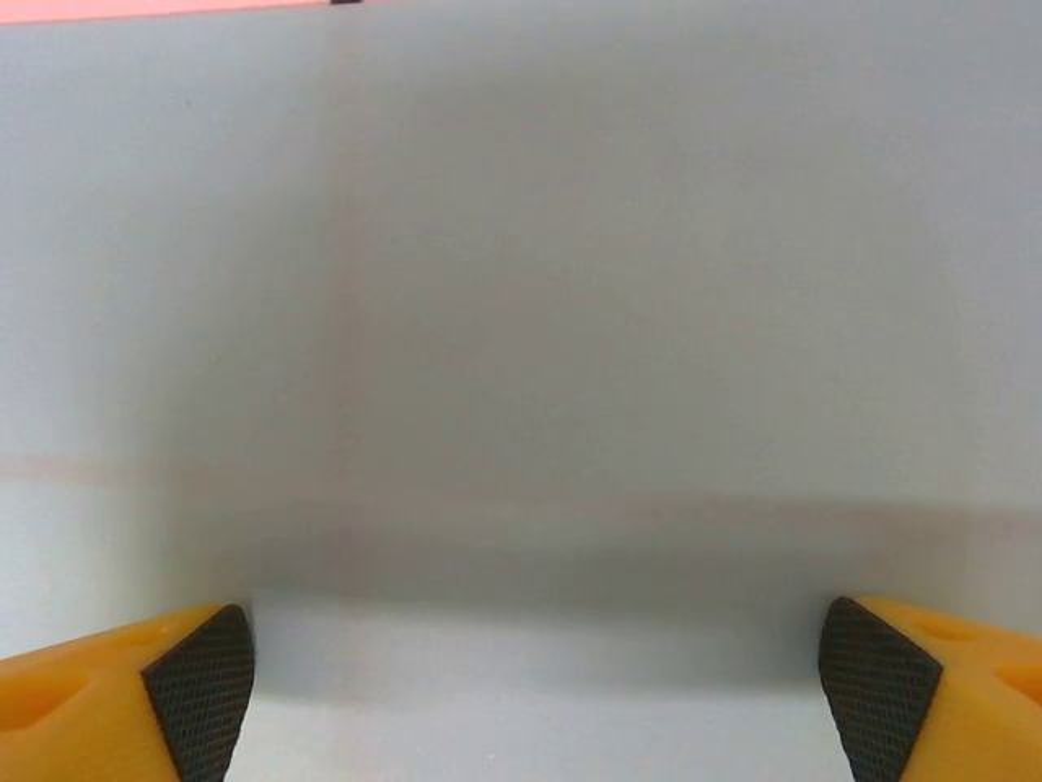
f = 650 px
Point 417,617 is 0.0in above the table.
